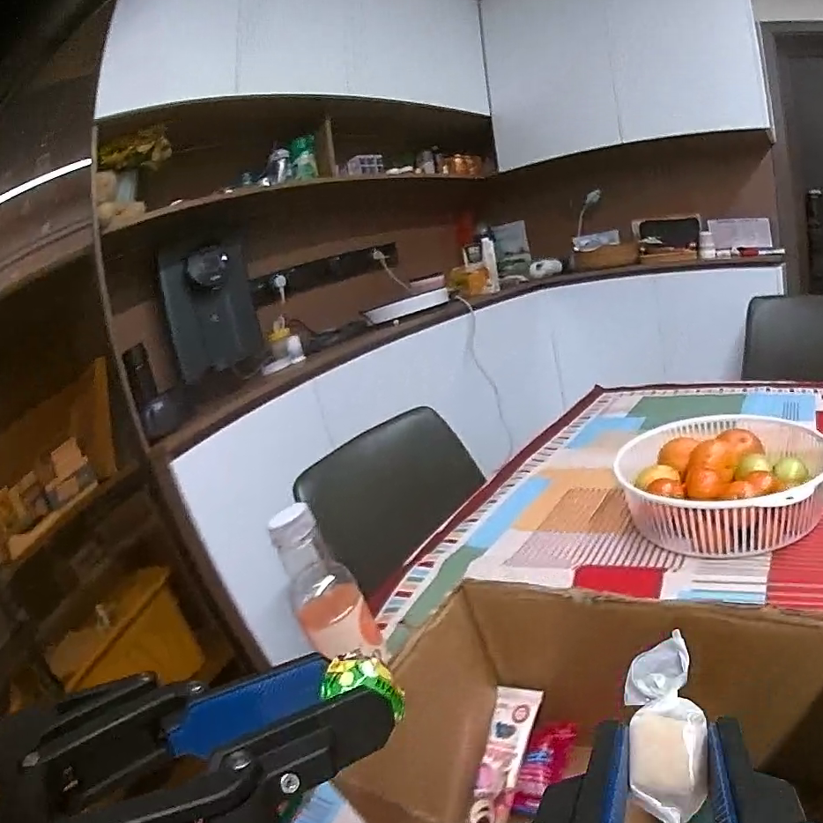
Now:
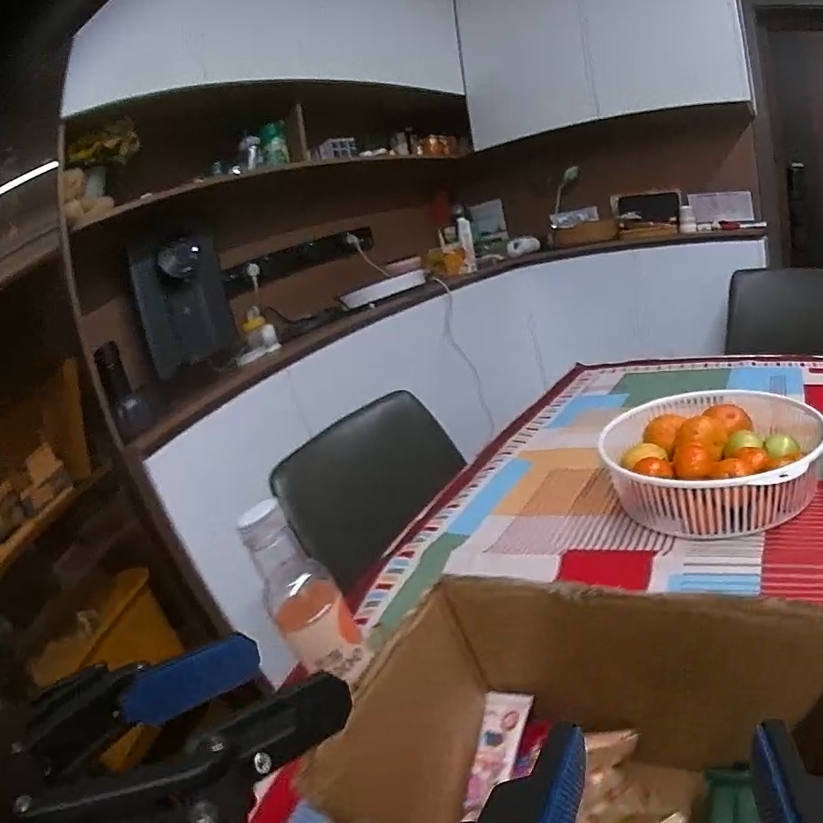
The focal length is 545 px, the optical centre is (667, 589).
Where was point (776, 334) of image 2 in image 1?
[792, 360]
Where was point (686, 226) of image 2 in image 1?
[706, 252]
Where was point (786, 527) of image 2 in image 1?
[792, 548]
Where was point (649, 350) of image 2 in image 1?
[667, 374]
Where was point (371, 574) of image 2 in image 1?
[392, 580]
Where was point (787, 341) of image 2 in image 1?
[802, 367]
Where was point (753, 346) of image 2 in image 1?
[769, 372]
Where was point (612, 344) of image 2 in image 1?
[631, 367]
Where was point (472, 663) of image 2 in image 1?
[486, 660]
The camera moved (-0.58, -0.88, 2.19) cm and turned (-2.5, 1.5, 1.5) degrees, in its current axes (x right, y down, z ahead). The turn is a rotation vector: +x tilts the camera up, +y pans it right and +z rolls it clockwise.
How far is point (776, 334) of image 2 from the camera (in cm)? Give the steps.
In image 1: (792, 360)
Lens distortion: too large to triangulate
Depth by eye ≈ 148.6 cm
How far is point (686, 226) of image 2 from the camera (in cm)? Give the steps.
In image 1: (706, 252)
Lens distortion: too large to triangulate
Depth by eye ≈ 171.4 cm
